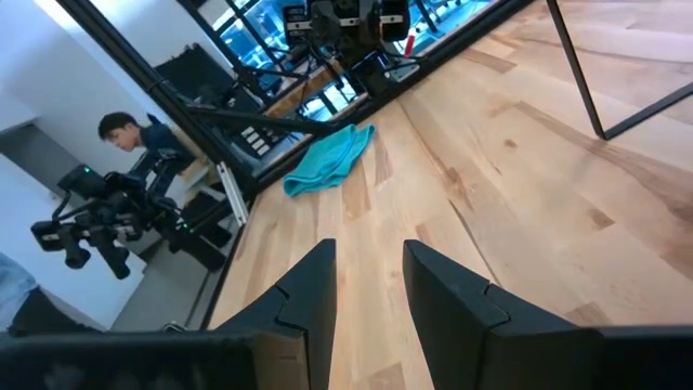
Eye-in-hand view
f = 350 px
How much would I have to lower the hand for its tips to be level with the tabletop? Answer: 15.5 centimeters
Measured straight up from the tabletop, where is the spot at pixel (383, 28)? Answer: 14.1 centimeters
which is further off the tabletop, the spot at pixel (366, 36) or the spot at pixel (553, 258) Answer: the spot at pixel (366, 36)
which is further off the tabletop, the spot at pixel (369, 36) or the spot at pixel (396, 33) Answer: the spot at pixel (369, 36)
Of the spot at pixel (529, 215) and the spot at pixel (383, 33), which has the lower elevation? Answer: the spot at pixel (529, 215)
